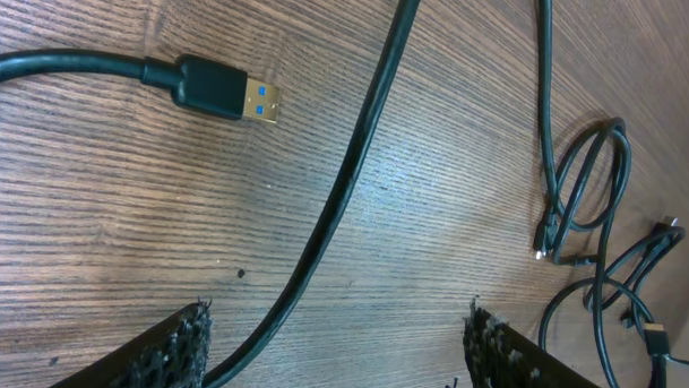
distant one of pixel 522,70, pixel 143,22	Pixel 522,70
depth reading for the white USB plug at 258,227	Not in view
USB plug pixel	224,98
